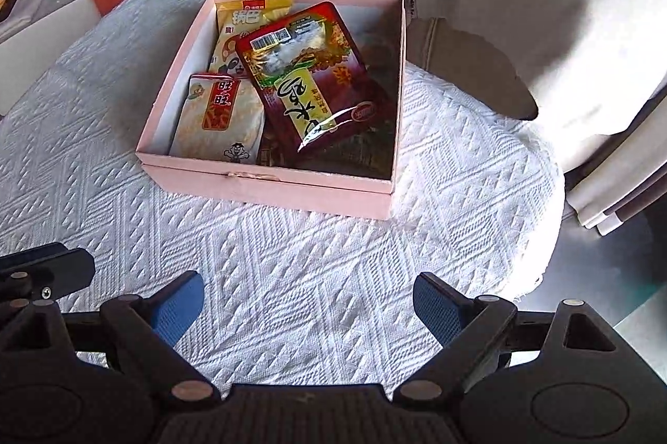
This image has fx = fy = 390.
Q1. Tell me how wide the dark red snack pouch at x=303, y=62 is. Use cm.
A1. My estimate is 9.1 cm.

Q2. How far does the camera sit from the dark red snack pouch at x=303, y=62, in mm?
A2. 315 mm from the camera.

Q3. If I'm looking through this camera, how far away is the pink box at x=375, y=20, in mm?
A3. Approximately 353 mm.

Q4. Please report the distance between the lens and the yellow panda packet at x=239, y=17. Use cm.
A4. Depth: 35.5 cm.

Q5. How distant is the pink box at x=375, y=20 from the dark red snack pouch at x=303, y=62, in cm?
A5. Close to 10.0 cm.

